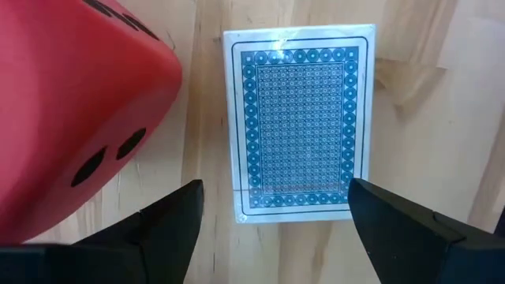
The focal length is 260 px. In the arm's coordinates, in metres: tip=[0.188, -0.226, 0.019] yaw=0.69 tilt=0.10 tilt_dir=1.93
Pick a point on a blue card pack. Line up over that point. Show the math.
Blue card pack: pixel (297, 122)
Where the gripper would land: (274, 176)
Error right in the picture ≈ 0.011 m
Error up in the picture ≈ 0.026 m
Picture right, in the arm's axes = (cos(yaw), sin(yaw)) = (cos(0.69), sin(0.69)) = (0.771, 0.637)
Picture up, in the arm's axes = (-sin(yaw), cos(yaw)) = (-0.637, 0.771)
Move = error right * picture right + error up * picture up = 0.011 * (0.771, 0.637) + 0.026 * (-0.637, 0.771) = (-0.008, 0.027) m
Goal = tip + move = (0.188, -0.226) + (-0.008, 0.027) = (0.180, -0.199) m
Length of the move = sqrt((-0.008)^2 + 0.027^2) = 0.028 m
Lined up before moving (within 0.02 m)? 0.028 >= 0.02, so no
